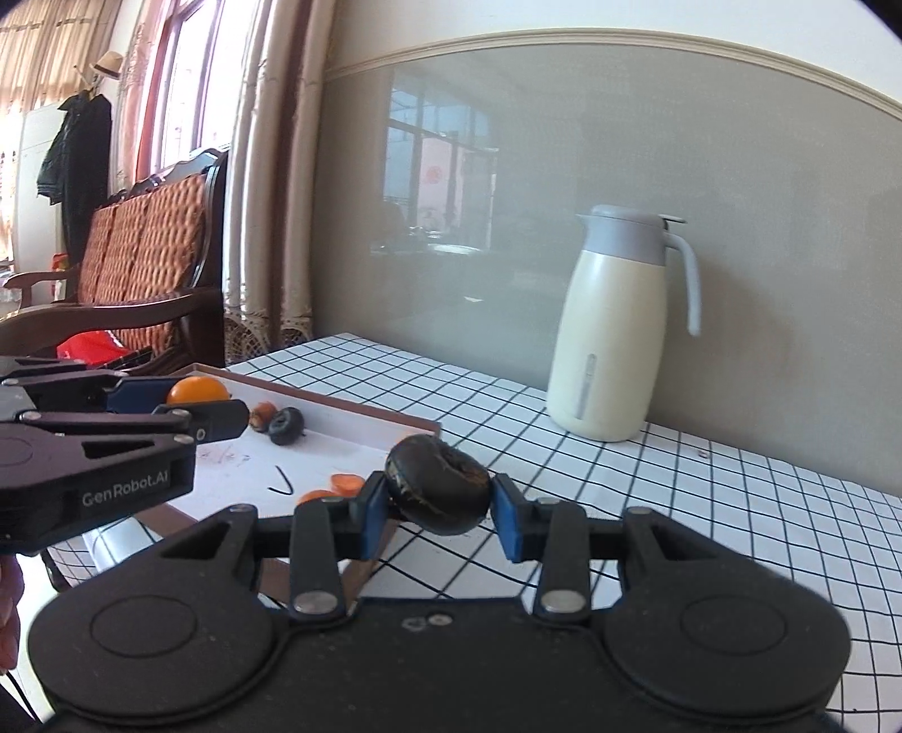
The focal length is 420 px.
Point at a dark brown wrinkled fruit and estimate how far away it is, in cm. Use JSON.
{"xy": [440, 487], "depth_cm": 12.6}
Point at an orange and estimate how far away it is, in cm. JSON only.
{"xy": [198, 388], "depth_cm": 17.5}
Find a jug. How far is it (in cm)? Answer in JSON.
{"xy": [609, 347], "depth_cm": 43.9}
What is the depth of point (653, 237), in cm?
40.1
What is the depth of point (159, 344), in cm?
86.2
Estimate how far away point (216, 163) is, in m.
0.767
